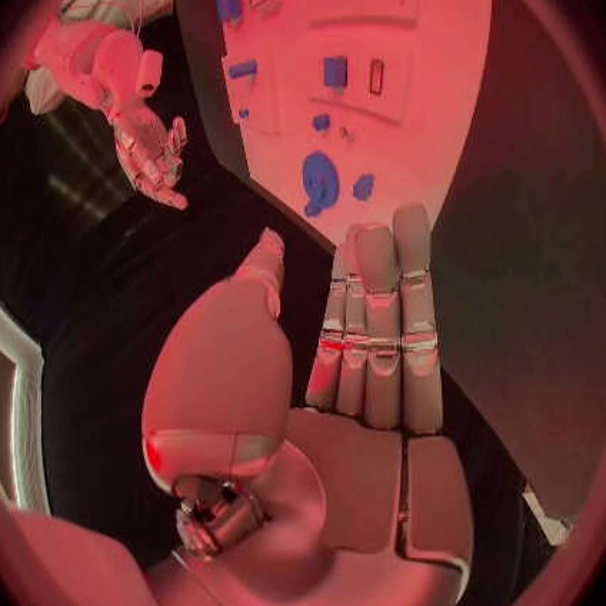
Who's closer to the camera, point (x=200, y=99) or point (x=470, y=253)?
Answer: point (x=470, y=253)
Could you work out the distance between point (x=443, y=358) and point (x=227, y=119) (mm)?
Answer: 522
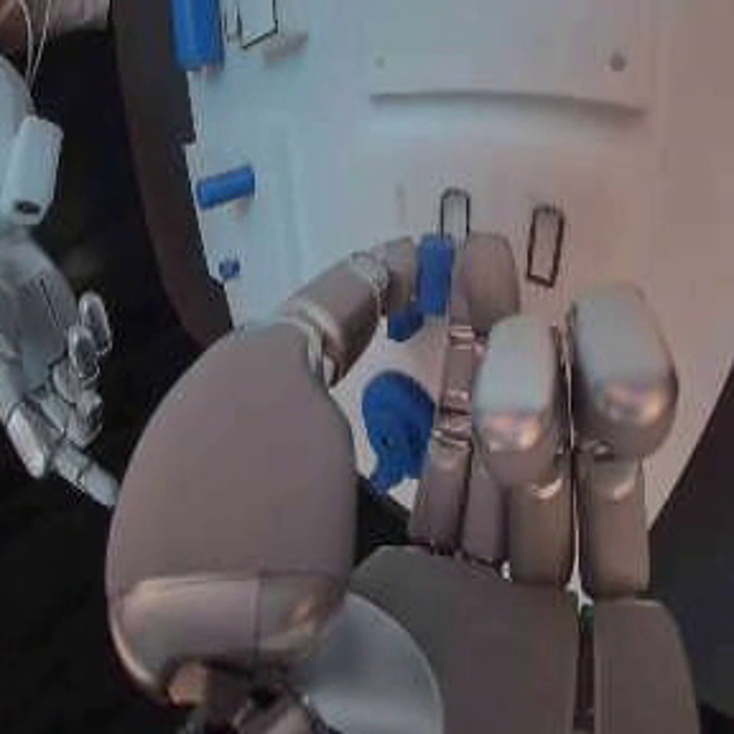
Who's closer to the camera, point (x=256, y=93) or point (x=442, y=11)?
Answer: point (x=442, y=11)
Could you work out the distance between point (x=444, y=75) and point (x=595, y=159) (mm)?
Answer: 58
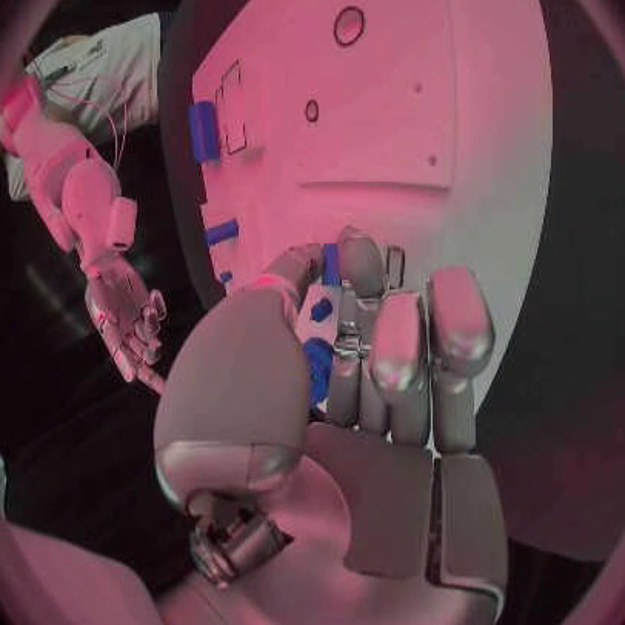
Could you work out the distance between point (x=402, y=265) and point (x=382, y=142) (mm)?
Answer: 60
